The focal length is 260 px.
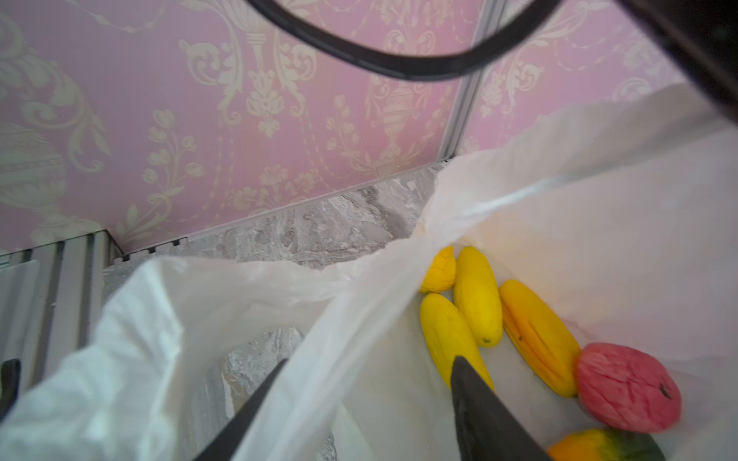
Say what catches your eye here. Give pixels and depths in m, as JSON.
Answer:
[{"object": "fruit", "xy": [477, 297], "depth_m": 0.317}]

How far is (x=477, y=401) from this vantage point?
7.5 centimetres

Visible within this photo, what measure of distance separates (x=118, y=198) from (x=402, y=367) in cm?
42.9

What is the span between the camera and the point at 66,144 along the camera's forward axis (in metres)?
0.297

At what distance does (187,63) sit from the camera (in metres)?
0.318

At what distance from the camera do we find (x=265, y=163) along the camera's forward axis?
450mm

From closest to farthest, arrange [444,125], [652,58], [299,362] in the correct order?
[299,362] < [652,58] < [444,125]

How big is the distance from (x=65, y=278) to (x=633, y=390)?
596 mm

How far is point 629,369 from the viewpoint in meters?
0.221

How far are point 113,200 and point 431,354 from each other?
45.7 centimetres

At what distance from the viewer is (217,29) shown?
0.317 m

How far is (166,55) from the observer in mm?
304

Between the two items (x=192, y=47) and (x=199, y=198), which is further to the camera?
(x=199, y=198)

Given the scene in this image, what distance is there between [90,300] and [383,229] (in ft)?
1.257

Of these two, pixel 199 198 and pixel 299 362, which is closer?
pixel 299 362

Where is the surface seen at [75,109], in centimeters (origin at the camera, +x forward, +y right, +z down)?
(28.6, -32.6, -12.1)

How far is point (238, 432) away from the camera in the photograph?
0.066 m

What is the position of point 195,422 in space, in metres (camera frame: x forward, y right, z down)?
(0.230, -0.154, 0.162)
